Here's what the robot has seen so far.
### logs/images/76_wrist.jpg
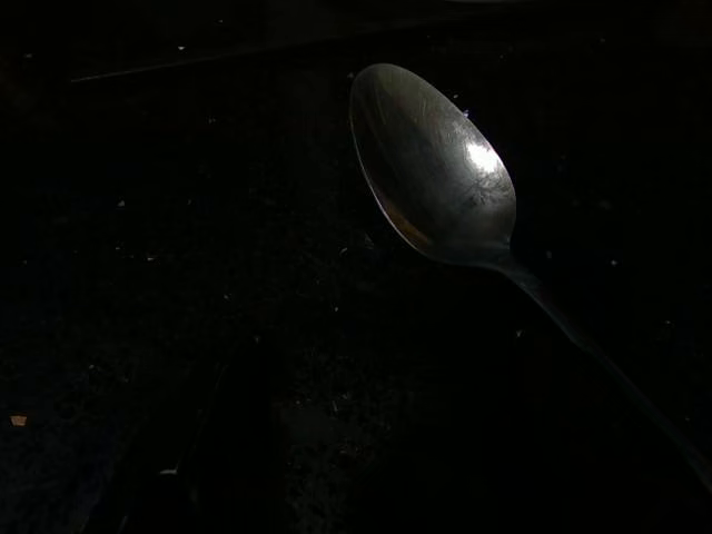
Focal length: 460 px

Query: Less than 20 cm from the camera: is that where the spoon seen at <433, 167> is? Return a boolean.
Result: True
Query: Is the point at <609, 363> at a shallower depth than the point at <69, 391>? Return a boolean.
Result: True
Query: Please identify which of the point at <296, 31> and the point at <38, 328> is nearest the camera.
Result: The point at <38, 328>.
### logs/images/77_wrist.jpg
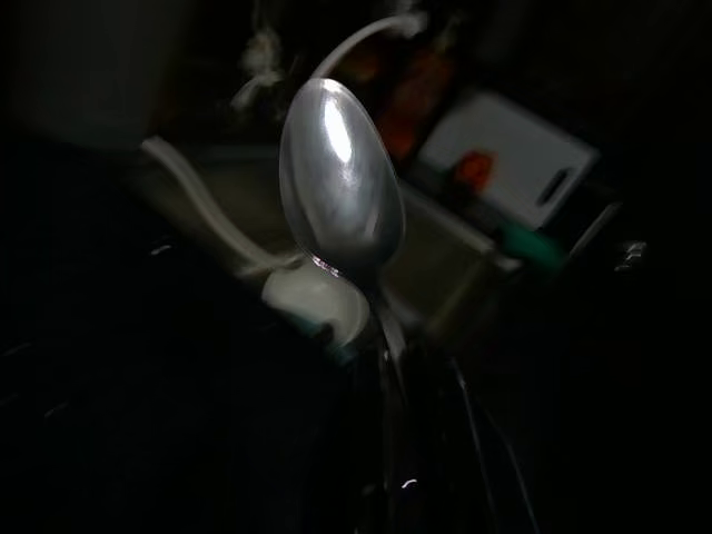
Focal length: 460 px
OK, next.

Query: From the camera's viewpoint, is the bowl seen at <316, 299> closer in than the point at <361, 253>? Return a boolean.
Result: False
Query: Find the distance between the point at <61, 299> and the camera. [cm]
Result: 22.7 cm.
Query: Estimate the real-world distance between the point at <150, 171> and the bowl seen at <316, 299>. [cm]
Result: 27.9 cm.
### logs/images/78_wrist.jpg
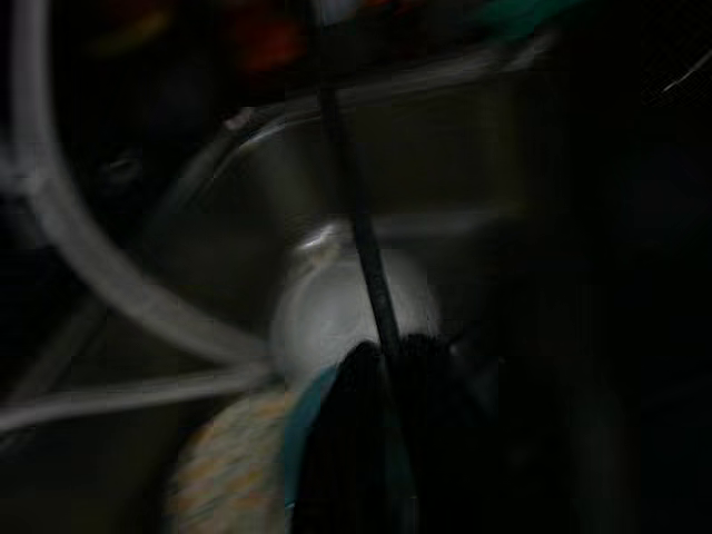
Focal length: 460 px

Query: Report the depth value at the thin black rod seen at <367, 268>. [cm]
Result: 10.9 cm.
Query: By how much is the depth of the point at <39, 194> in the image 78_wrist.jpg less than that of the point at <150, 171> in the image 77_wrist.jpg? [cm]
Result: 17.7 cm.
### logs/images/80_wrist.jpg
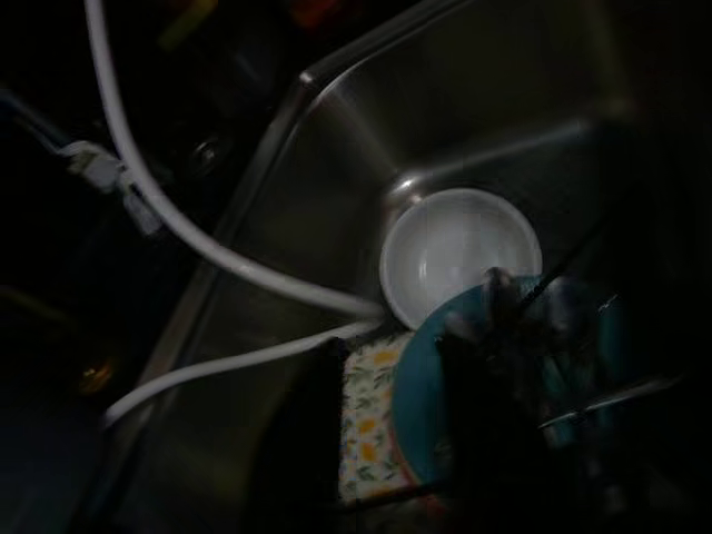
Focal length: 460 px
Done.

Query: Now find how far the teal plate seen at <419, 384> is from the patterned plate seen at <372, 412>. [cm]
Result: 5.3 cm.
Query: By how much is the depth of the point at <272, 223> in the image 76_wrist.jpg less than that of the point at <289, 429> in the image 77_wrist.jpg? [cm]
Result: 9.9 cm.
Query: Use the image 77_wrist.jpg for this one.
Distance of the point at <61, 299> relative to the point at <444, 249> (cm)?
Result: 63.8 cm.
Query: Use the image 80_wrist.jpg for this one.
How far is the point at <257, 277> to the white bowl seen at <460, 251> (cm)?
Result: 24.7 cm.
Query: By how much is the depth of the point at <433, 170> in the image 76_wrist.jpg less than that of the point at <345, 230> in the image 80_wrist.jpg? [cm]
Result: 39.2 cm.
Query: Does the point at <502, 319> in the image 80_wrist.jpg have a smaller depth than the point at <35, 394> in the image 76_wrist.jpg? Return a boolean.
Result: False
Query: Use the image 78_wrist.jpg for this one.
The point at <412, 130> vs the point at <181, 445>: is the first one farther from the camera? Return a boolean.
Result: True
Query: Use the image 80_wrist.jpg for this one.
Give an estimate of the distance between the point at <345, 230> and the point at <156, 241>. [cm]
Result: 19.7 cm.
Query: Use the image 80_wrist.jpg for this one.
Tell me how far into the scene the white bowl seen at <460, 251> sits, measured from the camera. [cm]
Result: 44.5 cm.
